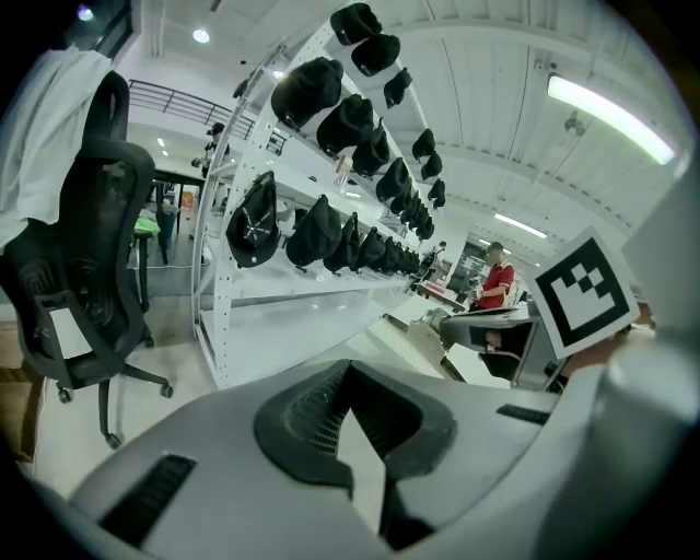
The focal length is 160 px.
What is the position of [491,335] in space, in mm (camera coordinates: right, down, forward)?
(132, 50, 121)

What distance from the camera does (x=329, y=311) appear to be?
5.227 ft

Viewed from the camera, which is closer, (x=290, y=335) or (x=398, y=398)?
(x=398, y=398)

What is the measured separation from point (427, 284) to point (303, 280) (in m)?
1.890

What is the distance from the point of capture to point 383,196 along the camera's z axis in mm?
791

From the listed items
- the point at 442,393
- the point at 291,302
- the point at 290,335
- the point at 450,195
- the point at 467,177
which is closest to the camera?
the point at 442,393

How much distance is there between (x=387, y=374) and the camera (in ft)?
0.289

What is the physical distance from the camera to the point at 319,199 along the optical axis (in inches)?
20.09

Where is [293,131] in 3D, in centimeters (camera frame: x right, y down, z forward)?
(-33.9, -93.2, 79.0)

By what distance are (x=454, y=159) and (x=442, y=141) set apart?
343mm

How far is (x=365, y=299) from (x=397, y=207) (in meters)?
1.520

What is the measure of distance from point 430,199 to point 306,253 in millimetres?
1594

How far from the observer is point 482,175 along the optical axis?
2.219 metres

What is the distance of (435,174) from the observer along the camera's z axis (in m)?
1.117

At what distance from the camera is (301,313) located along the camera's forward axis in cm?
135.8

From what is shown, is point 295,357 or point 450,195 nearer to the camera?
point 295,357

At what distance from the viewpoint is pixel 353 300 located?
2.103 meters
